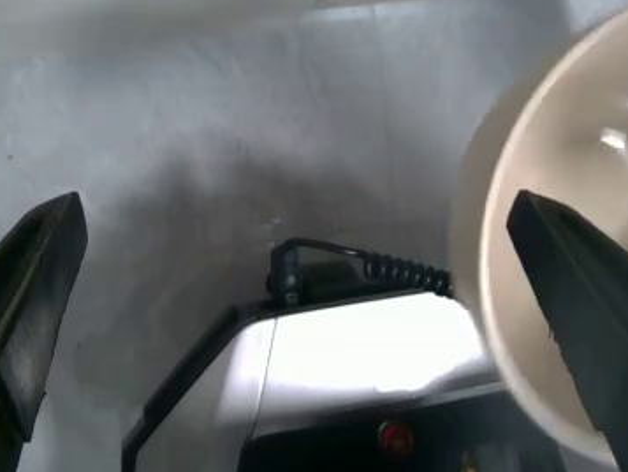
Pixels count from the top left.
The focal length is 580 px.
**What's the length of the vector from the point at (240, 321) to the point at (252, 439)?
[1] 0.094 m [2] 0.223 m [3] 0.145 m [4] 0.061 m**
1

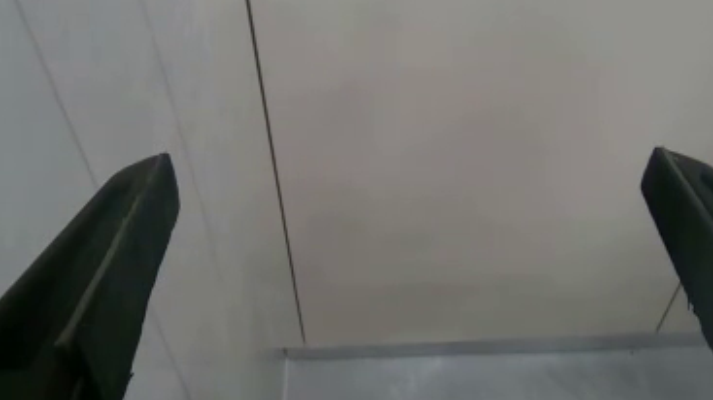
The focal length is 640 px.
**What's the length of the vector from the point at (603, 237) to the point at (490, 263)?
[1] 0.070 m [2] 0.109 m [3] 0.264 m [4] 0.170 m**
2

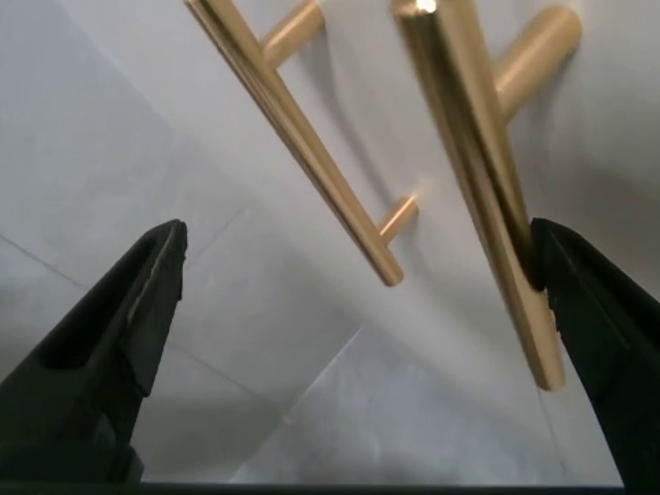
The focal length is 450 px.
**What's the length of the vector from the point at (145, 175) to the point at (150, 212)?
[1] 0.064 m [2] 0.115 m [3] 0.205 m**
1

